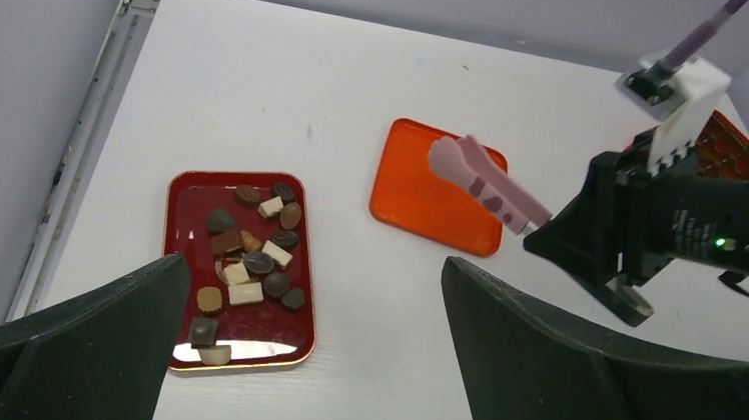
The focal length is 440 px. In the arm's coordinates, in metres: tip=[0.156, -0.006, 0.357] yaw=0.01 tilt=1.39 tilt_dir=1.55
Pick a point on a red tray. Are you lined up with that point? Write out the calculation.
Red tray: at (260, 329)
Where the gripper would land if lowered straight down: (270, 387)
Error right in the image: about -0.015 m
Error up in the image: about 0.059 m
Image right, in the arm's axes = (cos(yaw), sin(yaw)) = (cos(0.01), sin(0.01)) = (1.000, 0.010)
Image up, in the arm's axes = (-sin(yaw), cos(yaw)) = (-0.010, 1.000)
Move = error right * image right + error up * image up = -0.015 * (1.000, 0.010) + 0.059 * (-0.010, 1.000) = (-0.016, 0.059) m
New position = tip + move = (0.156, -0.006) + (-0.016, 0.059) = (0.140, 0.053) m
Length of the move = sqrt((-0.016)^2 + 0.059^2) = 0.061 m
Lined up (within 0.02 m)? 0.061 >= 0.02, so no
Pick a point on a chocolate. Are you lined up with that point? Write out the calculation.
Chocolate: at (257, 260)
Where the gripper would land if lowered straight down: (270, 387)
Error right in the image: about -0.025 m
Error up in the image: about 0.133 m
Image right, in the arm's axes = (cos(yaw), sin(yaw)) = (cos(0.01), sin(0.01)) = (1.000, 0.010)
Image up, in the arm's axes = (-sin(yaw), cos(yaw)) = (-0.010, 1.000)
Move = error right * image right + error up * image up = -0.025 * (1.000, 0.010) + 0.133 * (-0.010, 1.000) = (-0.026, 0.133) m
New position = tip + move = (0.156, -0.006) + (-0.026, 0.133) = (0.130, 0.127) m
Length of the move = sqrt((-0.026)^2 + 0.133^2) = 0.136 m
Lined up (within 0.02 m)? 0.136 >= 0.02, so no
